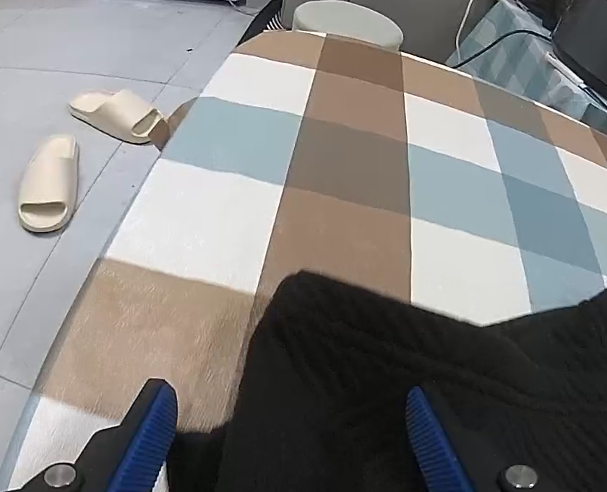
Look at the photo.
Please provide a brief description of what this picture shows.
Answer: A black textured fabric item lies on a table with a brown, blue and white checked covering, with blue gripper fingers in the foreground and a pair of cream slippers on the grey floor.
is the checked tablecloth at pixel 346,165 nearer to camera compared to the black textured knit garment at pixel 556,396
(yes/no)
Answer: No
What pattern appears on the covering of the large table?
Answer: A checked pattern
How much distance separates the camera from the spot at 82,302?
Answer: 183 mm.
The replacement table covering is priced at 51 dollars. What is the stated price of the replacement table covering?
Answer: The replacement table covering is priced at 51 dollars.
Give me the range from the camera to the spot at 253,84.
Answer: The camera is 317 mm from the spot at 253,84.
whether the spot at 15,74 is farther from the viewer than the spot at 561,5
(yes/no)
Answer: Yes
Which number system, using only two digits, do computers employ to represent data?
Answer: Binary
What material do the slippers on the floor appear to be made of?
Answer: Foam or rubber
